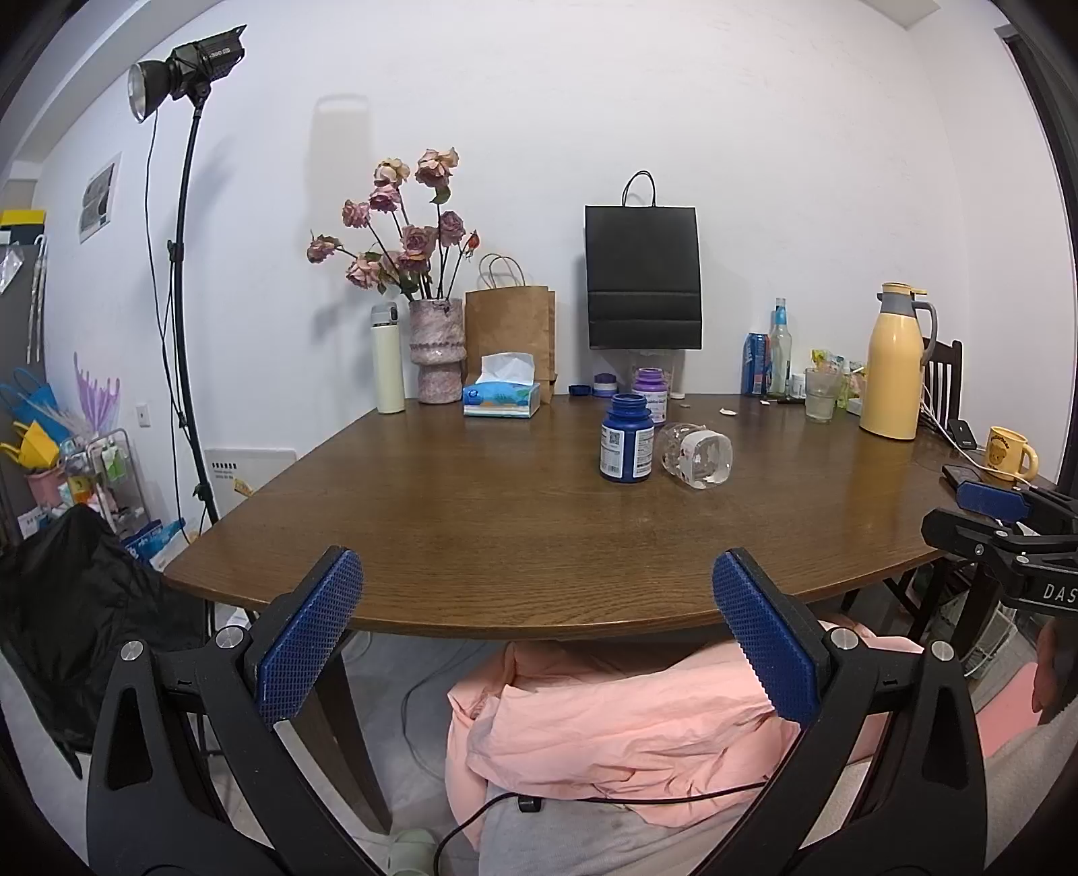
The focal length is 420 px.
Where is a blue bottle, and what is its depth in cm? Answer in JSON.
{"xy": [626, 442], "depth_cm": 47.4}
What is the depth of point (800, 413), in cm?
81.2
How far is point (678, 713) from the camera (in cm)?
22.4
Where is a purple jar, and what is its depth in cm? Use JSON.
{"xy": [657, 385], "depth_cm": 70.5}
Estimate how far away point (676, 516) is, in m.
0.404
